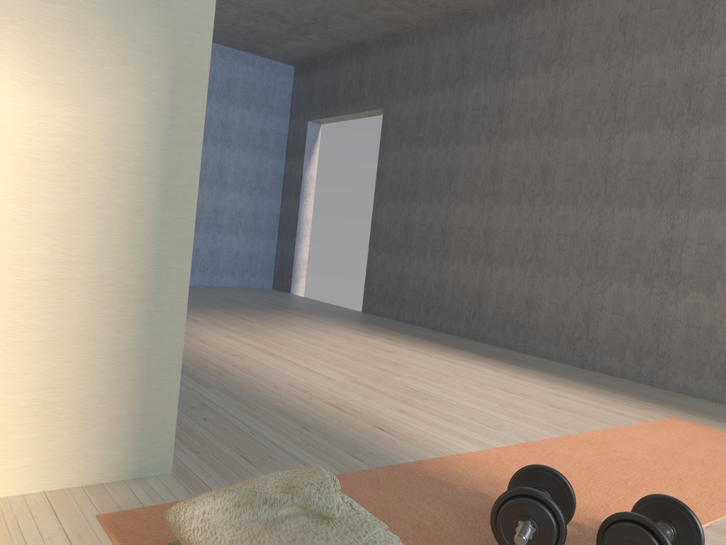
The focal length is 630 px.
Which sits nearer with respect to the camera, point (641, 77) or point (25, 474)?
point (25, 474)

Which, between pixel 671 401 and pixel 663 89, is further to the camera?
pixel 663 89

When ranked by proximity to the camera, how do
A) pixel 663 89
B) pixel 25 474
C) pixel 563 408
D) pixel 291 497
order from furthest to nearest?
1. pixel 663 89
2. pixel 563 408
3. pixel 25 474
4. pixel 291 497

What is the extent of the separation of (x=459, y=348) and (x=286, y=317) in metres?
1.53

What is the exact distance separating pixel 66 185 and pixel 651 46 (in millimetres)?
3847

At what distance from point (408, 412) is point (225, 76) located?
5652 mm

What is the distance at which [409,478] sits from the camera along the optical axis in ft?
6.35

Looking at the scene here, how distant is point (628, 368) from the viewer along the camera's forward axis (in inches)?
161

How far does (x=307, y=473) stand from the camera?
4.34 ft

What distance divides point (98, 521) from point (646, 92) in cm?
401

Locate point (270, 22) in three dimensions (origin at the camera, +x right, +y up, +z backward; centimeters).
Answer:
(-92, 247, -622)

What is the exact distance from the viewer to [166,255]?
171 centimetres

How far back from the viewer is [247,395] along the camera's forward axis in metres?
2.71

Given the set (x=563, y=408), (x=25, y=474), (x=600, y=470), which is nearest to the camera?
(x=25, y=474)

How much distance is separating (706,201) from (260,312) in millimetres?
3505

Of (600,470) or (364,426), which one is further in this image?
(364,426)

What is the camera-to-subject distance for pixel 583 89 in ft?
14.7

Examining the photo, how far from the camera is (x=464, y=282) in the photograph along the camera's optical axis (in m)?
5.29

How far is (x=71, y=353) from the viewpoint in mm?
1592

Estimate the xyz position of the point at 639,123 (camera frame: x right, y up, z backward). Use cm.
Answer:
(181, 97, -412)

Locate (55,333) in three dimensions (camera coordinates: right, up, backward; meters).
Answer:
(-0.76, -0.15, -1.56)

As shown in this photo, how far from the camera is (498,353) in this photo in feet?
15.3

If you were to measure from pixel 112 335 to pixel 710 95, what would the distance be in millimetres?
3680
